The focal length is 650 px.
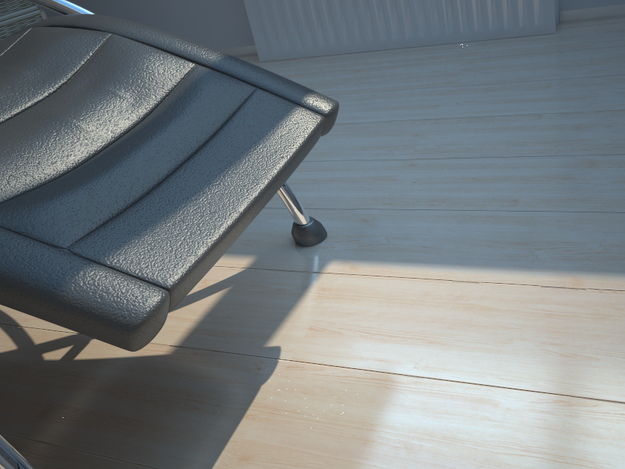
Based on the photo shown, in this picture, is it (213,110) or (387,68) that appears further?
(387,68)

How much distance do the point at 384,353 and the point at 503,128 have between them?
0.88m

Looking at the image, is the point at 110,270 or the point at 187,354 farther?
the point at 187,354

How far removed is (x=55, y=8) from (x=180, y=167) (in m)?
0.64

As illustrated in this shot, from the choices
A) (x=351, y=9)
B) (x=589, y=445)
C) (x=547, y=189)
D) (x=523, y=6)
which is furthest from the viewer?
(x=351, y=9)

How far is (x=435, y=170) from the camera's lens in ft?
5.18

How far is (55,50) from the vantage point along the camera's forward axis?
3.76 ft

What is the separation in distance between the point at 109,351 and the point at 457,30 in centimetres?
176

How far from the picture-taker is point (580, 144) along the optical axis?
1.53m

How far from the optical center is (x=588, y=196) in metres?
1.33

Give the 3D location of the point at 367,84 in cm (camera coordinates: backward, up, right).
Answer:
(-223, 52, 19)

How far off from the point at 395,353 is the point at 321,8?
1.83 m

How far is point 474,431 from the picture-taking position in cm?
89

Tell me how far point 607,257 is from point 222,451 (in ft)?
2.43

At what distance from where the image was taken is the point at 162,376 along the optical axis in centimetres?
114

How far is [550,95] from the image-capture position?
181 cm

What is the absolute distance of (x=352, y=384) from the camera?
1023mm

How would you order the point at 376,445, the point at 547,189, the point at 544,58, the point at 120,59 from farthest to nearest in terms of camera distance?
the point at 544,58
the point at 547,189
the point at 120,59
the point at 376,445

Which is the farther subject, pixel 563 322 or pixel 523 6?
pixel 523 6

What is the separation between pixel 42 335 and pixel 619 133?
4.52 ft

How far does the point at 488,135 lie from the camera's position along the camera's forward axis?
1.68 meters

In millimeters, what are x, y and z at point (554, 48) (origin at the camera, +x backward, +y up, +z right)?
(-2125, 614, 800)

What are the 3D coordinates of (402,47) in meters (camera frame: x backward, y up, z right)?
(-2.49, 0.72, 0.35)
